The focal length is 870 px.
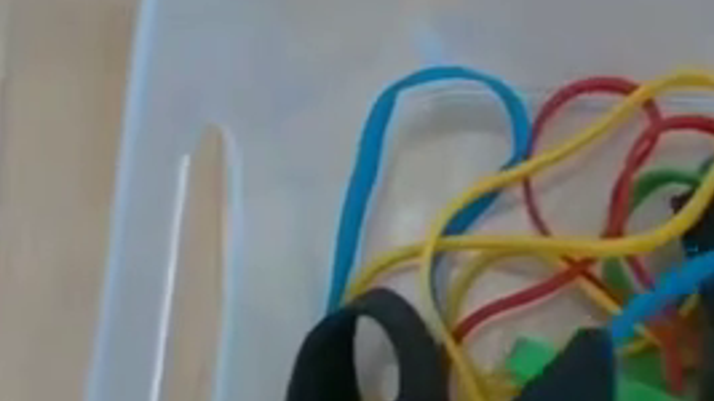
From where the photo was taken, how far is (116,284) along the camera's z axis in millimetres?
188

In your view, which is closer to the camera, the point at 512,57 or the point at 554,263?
the point at 554,263

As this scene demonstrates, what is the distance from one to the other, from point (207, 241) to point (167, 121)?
2.8 centimetres

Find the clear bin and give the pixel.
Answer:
(201, 57)

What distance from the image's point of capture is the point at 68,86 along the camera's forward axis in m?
0.203

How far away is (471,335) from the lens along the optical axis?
6.64 inches

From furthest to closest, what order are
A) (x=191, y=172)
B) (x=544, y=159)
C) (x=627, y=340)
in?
(x=191, y=172) > (x=544, y=159) > (x=627, y=340)

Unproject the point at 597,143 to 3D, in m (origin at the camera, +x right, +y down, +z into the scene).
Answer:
(0.050, -0.012, 0.175)

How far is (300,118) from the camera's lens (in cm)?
19.2

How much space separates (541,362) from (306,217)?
59 millimetres

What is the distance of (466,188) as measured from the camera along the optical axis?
0.172 meters

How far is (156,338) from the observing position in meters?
0.183

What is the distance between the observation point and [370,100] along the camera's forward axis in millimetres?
190

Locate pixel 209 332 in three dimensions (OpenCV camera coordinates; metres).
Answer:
(-0.028, 0.026, 0.182)

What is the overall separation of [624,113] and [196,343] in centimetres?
9.8

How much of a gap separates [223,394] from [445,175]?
62 mm

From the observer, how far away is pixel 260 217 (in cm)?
18.7
